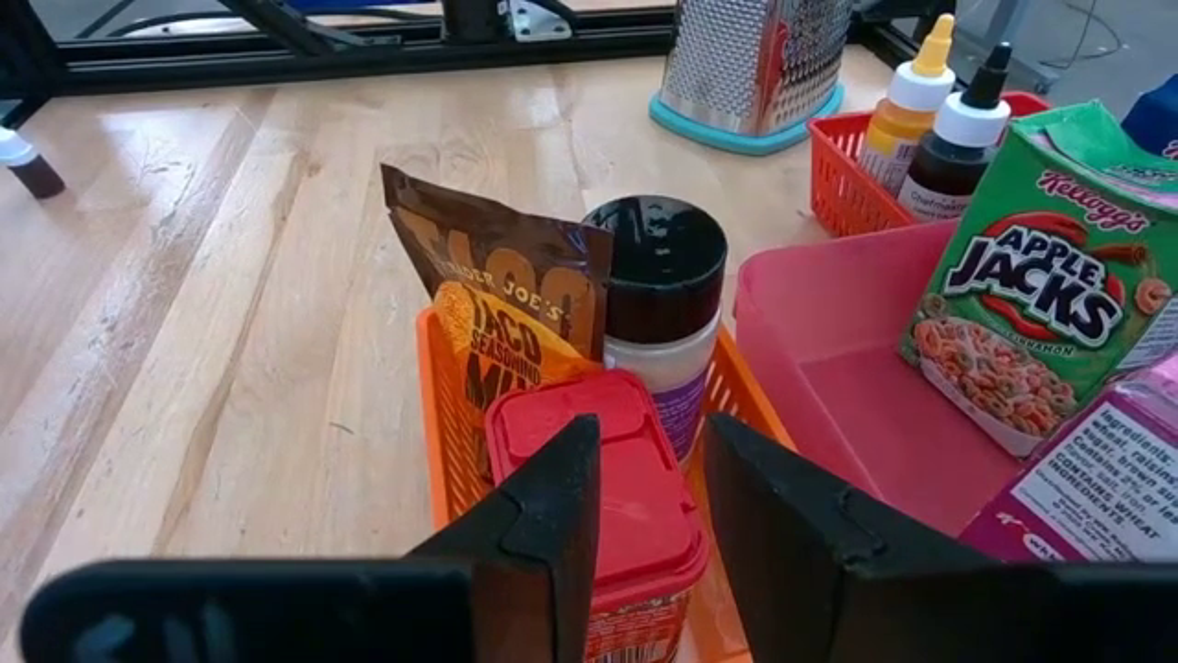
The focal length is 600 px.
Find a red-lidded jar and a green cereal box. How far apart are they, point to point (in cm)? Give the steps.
Red-lidded jar: pixel (652, 546), depth ~ 13.9 cm
Green cereal box: pixel (1050, 310), depth ~ 21.5 cm
Difference across the image ~ 16.3 cm
Depth difference = 21.5 - 13.9 = 7.6 cm
Straight-line distance = sqrt(difference across the image**2 + depth difference**2) = sqrt(16.3**2 + 7.6**2) = 18.0 cm
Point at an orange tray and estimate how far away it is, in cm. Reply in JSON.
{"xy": [733, 396], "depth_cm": 21.9}
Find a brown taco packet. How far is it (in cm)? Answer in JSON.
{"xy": [512, 266], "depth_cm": 16.9}
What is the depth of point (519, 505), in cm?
7.0
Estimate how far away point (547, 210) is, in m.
0.380
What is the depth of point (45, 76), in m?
0.485
